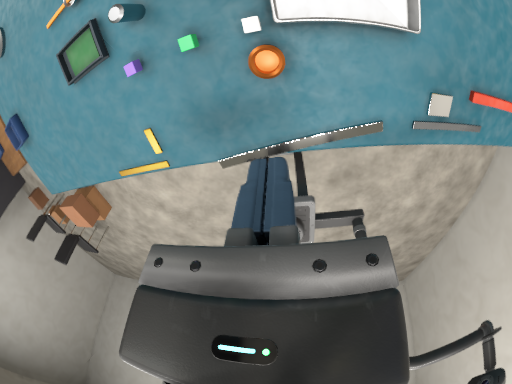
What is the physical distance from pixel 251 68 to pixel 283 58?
62 mm

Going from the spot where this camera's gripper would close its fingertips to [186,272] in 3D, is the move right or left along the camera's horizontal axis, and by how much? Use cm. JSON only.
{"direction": "left", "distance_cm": 3.6}

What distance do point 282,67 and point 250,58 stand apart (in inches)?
2.38

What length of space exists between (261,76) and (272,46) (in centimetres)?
6.2

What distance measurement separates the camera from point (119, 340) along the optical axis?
339.9 cm

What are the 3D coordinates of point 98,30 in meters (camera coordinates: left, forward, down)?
(0.359, 0.246, -0.368)

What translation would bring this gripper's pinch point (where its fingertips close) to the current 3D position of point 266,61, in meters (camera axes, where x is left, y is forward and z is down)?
(-0.009, 0.198, -0.243)

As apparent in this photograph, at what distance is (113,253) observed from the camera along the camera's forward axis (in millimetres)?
3480

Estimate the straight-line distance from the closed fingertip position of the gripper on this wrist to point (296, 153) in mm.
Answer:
498

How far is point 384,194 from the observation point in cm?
161.0

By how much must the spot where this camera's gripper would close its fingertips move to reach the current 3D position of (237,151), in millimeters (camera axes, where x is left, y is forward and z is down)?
(57, 362, -94)

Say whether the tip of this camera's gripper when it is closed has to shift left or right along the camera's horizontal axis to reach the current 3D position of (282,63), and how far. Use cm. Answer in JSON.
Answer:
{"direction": "right", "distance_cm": 3.7}

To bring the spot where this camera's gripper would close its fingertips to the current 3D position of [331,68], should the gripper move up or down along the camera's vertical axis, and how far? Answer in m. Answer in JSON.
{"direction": "up", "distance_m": 0.236}

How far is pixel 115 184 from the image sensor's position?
1839mm

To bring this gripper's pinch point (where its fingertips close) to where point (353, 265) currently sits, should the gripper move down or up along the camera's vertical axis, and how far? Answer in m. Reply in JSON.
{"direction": "down", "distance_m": 0.030}

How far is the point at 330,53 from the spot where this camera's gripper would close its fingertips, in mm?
337

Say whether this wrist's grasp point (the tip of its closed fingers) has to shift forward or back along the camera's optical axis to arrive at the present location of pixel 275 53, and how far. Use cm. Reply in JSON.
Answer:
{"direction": "forward", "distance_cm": 16.8}

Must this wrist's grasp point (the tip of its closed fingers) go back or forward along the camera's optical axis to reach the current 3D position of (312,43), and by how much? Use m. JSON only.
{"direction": "forward", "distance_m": 0.163}

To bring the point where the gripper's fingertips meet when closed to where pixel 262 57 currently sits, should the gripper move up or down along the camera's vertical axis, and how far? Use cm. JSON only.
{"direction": "up", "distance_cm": 24.9}

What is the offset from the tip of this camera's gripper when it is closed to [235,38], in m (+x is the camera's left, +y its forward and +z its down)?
(0.050, 0.170, -0.282)
